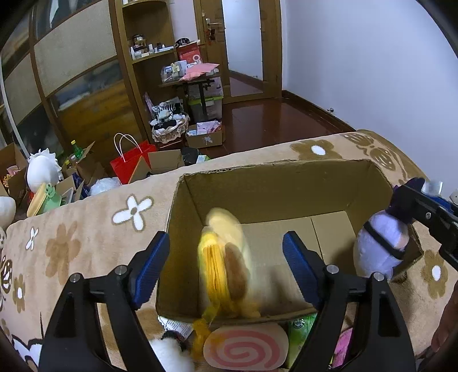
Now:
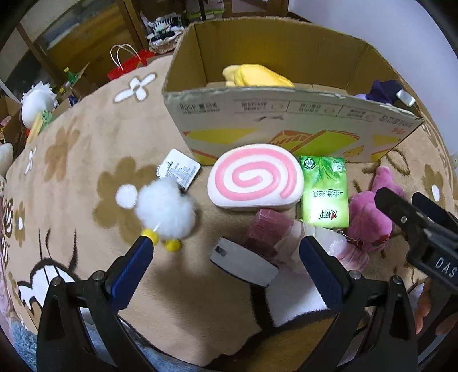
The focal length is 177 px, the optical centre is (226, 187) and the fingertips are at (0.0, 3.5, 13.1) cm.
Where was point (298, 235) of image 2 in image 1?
out of view
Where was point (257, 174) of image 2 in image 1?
[245, 350]
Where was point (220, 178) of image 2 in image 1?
[214, 350]
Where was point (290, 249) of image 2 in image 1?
out of view
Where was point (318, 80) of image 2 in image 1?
[317, 210]
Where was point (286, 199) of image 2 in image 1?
[270, 367]
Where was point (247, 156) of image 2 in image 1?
[237, 337]
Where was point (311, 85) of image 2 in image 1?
[309, 218]
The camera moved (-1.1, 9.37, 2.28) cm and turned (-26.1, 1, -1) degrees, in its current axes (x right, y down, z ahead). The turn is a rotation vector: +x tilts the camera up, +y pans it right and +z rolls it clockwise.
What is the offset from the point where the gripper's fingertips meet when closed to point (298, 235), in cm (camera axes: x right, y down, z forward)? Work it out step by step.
Match in image 1: out of view, so can't triangulate
Depth by eye ≈ 13.3 cm
Right of the camera ≈ 5.9 cm
Down from the camera ≈ 4.0 cm
Offset = (right, down, depth) − fingertips = (5.9, 4.0, 13.3) − (0.0, 3.5, 13.1) = (5.9, 0.5, 0.2) cm
Between the fingers? no
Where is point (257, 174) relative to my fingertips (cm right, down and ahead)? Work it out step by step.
Match in image 1: (245, 350)
Lens distortion: too large to triangulate
Depth by eye ≈ 13.5 cm
Right of the camera = (x − centre x) × depth / focal length = (257 − 226) × 13.5 / 177 = 2.4 cm
Down from the camera = (y − centre y) × depth / focal length = (174 − 187) × 13.5 / 177 = -1.0 cm
Offset = (right, down, depth) − fingertips = (2.4, -1.0, 13.5) − (0.0, 3.5, 13.1) = (2.4, -4.5, 0.4) cm
Between the fingers? no
